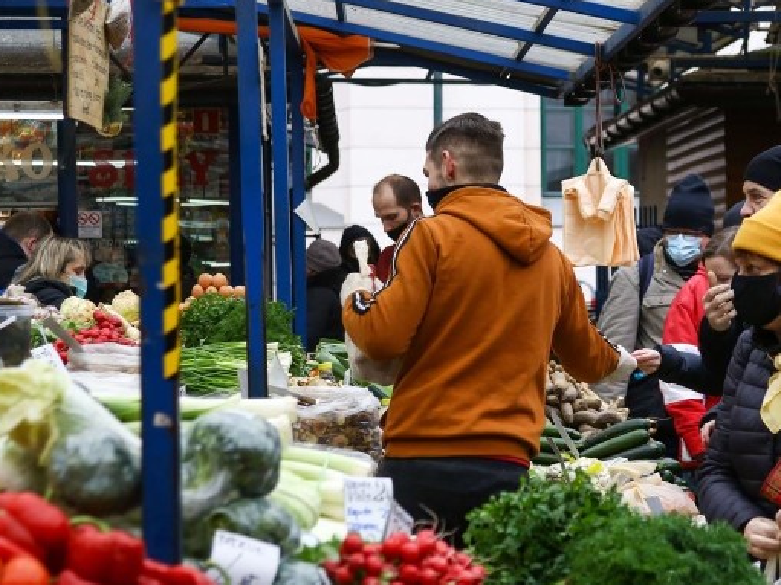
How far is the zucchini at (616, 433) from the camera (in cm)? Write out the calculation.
Edge pixels: (579, 446), (653, 421)
True span ≈ 39.5 cm
Apparent span = √((653 − 579)² + (446 − 421)²) = 78 px
Focal length ≈ 1430 px
Depth = focal length × true span / apparent span = 1430 × 39.5 / 78 = 724.2 cm
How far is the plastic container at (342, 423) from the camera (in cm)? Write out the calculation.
Edge pixels: (293, 424), (379, 424)
True span ≈ 31.2 cm
Apparent span = 379 − 293 = 86 px
Depth = focal length × true span / apparent span = 1430 × 31.2 / 86 = 518.8 cm
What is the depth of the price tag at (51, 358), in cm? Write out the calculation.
Edge pixels: (29, 352), (67, 367)
True span ≈ 11.7 cm
Apparent span = √((67 − 29)² + (367 − 352)²) = 41 px
Depth = focal length × true span / apparent span = 1430 × 11.7 / 41 = 408.1 cm
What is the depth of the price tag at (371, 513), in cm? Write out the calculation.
Edge pixels: (368, 476), (369, 541)
True span ≈ 14.1 cm
Apparent span = √((369 − 368)² + (541 − 476)²) = 65 px
Depth = focal length × true span / apparent span = 1430 × 14.1 / 65 = 310.2 cm
